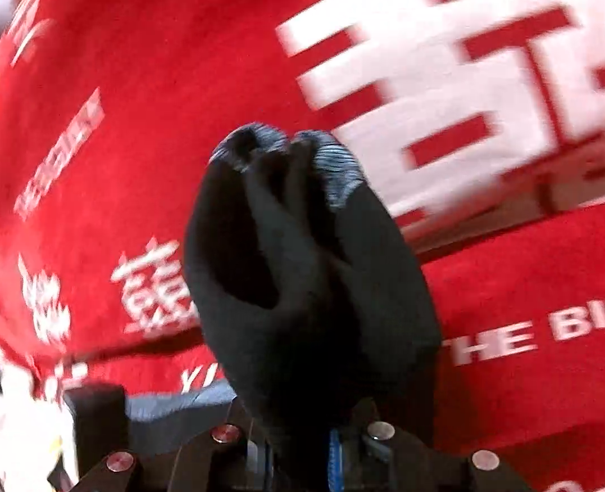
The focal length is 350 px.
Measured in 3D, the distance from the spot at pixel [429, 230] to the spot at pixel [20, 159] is 565 millimetres.
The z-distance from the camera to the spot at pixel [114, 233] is 398 millimetres.
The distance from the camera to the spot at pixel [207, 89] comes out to 279 millimetres.
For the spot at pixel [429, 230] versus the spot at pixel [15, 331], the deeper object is the spot at pixel [15, 331].
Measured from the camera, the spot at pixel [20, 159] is 390 millimetres away.
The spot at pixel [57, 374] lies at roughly 714 millimetres from the camera.
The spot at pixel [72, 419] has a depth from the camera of 103 millimetres.
